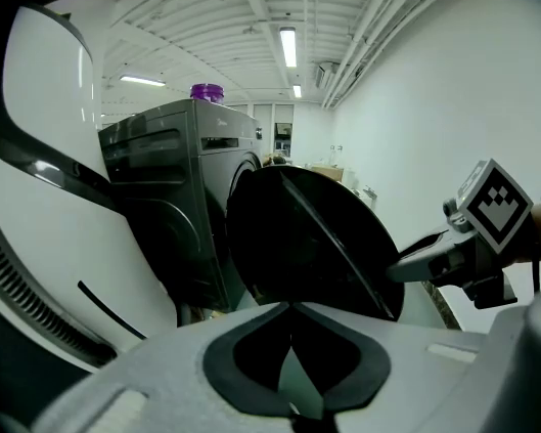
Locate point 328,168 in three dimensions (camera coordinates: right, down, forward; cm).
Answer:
(108.0, -92.5, 275.1)

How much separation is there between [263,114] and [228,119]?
5.958 meters

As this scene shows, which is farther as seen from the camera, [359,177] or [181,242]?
[359,177]

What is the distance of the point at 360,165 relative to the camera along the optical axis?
2198mm

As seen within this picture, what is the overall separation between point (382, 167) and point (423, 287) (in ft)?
4.562

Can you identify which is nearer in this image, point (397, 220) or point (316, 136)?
point (397, 220)

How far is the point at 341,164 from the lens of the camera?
3.148 m

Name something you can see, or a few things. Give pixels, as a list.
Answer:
- door (311, 245)

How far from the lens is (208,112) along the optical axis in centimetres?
34.3

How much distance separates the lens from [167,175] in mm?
385

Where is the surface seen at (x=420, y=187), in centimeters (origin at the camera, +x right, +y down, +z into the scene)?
(119.8, -26.2, 91.9)

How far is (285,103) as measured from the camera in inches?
193.15

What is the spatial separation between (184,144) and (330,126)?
5.437m

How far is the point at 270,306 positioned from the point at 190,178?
1.257ft

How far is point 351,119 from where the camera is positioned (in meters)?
2.703

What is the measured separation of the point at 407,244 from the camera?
3.333 feet

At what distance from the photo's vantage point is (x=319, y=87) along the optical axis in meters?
3.339
